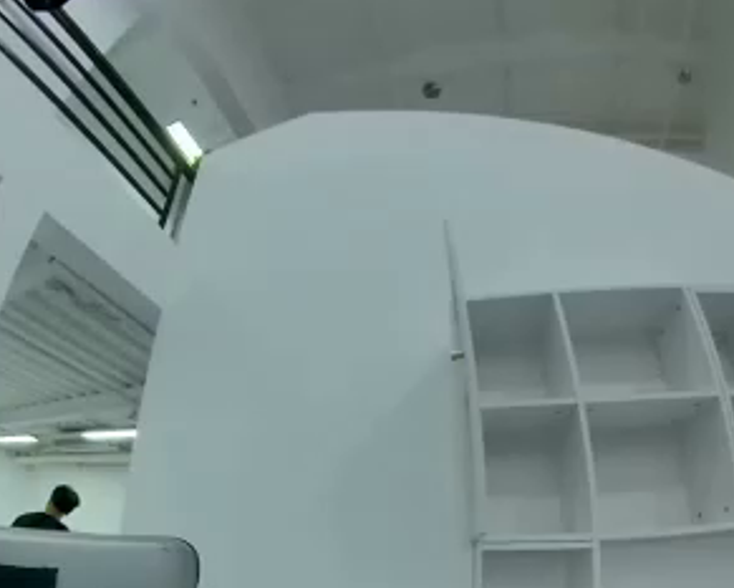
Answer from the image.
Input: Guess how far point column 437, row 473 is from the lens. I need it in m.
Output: approximately 1.08 m
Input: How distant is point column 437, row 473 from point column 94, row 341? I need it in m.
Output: approximately 2.34 m
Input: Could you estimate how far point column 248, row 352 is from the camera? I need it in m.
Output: approximately 1.48 m
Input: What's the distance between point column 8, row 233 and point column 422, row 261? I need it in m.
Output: approximately 1.53 m
